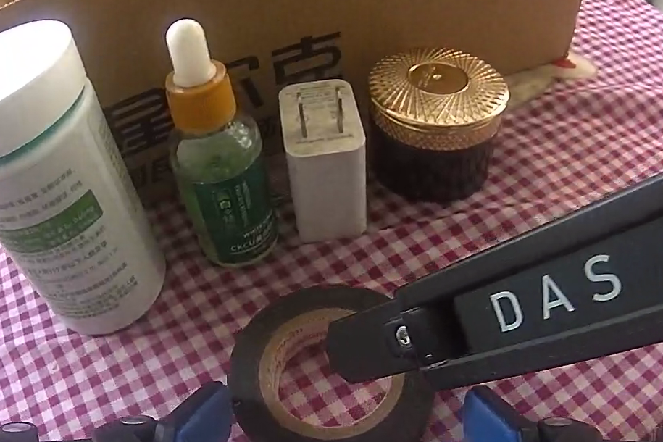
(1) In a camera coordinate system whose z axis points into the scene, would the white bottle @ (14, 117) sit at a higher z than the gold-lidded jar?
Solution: no
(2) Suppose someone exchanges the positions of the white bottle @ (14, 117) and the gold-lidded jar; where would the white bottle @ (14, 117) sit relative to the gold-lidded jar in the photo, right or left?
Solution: right
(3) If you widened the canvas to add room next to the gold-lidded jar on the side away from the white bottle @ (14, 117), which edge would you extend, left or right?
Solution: right
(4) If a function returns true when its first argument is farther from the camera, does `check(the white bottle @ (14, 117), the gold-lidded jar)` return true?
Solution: no
